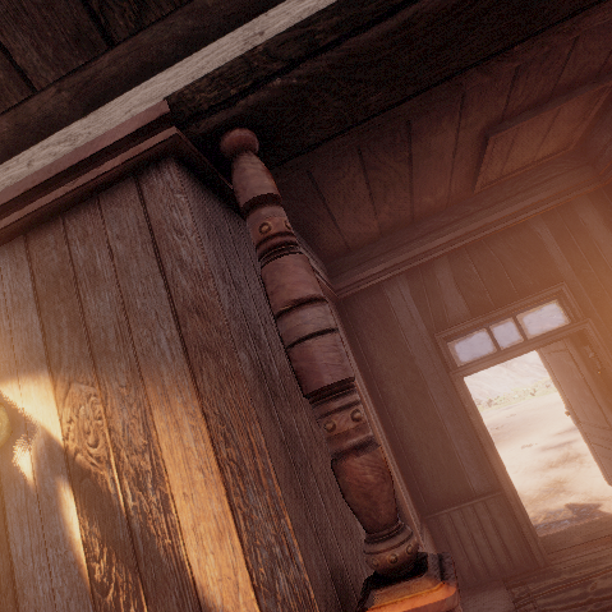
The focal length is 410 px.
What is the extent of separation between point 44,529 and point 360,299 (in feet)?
14.6

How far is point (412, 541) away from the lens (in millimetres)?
1535

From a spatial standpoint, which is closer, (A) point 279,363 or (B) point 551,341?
(A) point 279,363

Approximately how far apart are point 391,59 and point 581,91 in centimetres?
297

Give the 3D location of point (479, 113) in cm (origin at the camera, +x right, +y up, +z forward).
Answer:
(159, 176, 367)

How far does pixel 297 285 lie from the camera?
5.78ft

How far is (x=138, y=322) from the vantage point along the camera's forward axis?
6.17 ft

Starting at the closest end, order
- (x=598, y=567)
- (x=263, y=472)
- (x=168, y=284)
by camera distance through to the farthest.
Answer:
1. (x=263, y=472)
2. (x=168, y=284)
3. (x=598, y=567)

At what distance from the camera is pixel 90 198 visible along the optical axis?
209cm

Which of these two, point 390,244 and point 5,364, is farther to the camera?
point 390,244

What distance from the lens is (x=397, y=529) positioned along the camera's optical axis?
1.55 metres

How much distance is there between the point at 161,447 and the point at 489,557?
466 centimetres

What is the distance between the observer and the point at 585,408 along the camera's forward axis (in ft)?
18.2

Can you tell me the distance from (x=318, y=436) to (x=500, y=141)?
3611mm

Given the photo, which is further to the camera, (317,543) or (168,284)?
(168,284)

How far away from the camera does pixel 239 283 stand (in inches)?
84.9

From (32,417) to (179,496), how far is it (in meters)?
0.85

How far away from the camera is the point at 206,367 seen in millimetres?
1750

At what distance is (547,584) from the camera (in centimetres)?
417

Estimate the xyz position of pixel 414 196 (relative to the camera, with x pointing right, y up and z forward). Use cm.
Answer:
(129, 131, 483)

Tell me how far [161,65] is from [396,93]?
4.22 ft

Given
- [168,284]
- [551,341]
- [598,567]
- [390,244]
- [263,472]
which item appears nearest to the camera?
[263,472]

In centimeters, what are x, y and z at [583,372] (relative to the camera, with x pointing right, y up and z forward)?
(348, -83, 508)
